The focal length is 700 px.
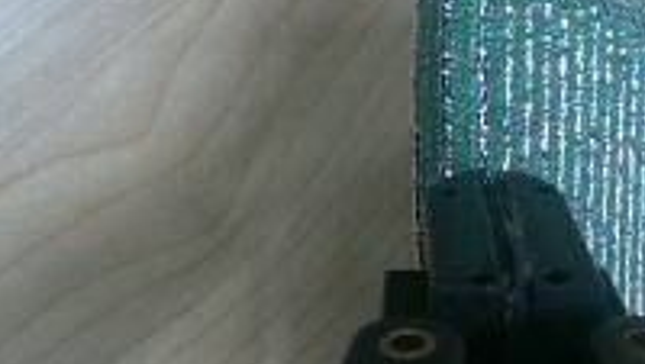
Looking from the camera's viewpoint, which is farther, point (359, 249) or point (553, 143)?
point (359, 249)

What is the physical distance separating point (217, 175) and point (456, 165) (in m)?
0.061

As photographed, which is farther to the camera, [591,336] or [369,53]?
[369,53]

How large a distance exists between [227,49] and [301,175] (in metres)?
0.032

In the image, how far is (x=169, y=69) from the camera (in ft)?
0.527

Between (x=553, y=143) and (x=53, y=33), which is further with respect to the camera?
(x=53, y=33)

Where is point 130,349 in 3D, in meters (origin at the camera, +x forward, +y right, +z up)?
(0.160, -0.042, -0.037)

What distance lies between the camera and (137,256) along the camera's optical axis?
0.526 ft

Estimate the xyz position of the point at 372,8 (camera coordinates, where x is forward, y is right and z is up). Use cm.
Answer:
(16.5, 1.2, 4.1)

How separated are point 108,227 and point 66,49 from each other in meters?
0.039

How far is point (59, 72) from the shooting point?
0.158m

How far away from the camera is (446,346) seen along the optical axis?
0.072m

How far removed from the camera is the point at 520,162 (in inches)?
5.18

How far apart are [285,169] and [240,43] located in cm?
3.0

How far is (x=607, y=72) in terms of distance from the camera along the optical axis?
14.8 centimetres

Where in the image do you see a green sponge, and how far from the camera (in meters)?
[562, 114], 0.139 meters

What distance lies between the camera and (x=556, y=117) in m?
0.138

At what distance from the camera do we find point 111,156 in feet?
0.523
